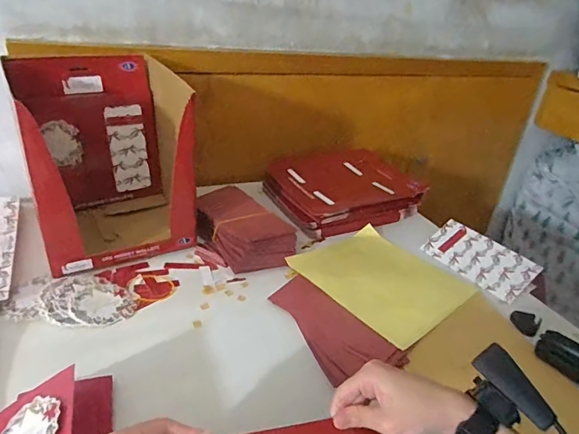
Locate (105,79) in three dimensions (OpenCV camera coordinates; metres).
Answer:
(-0.291, -0.219, 0.696)

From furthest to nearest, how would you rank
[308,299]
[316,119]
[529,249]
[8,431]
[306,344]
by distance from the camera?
[529,249]
[316,119]
[308,299]
[306,344]
[8,431]

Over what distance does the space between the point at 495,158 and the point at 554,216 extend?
264mm

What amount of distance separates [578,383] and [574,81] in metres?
1.06

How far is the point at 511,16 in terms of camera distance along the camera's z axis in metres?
1.07

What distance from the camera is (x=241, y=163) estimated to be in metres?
0.95

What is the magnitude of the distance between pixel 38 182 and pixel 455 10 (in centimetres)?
96.9

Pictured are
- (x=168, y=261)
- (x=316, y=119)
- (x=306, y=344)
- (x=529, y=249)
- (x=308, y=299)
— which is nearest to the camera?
(x=306, y=344)

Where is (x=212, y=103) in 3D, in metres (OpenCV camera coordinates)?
(-0.149, -0.221, 0.849)

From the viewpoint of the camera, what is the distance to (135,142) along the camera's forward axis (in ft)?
2.43

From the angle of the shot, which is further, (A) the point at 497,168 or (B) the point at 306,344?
(A) the point at 497,168

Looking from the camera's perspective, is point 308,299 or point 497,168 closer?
point 308,299

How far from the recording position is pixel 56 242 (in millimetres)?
563

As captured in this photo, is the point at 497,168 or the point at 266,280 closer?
the point at 266,280

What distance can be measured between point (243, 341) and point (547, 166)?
4.158 feet

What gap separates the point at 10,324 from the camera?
1.638 feet

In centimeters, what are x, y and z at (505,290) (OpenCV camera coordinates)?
(33.4, 11.4, 66.1)

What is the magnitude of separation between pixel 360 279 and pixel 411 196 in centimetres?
24.4

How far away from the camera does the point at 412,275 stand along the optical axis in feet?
2.24

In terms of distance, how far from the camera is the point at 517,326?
61.2 centimetres

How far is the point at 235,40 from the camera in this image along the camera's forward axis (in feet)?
2.64

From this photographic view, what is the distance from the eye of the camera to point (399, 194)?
2.682 feet

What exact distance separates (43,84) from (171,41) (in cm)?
22.1
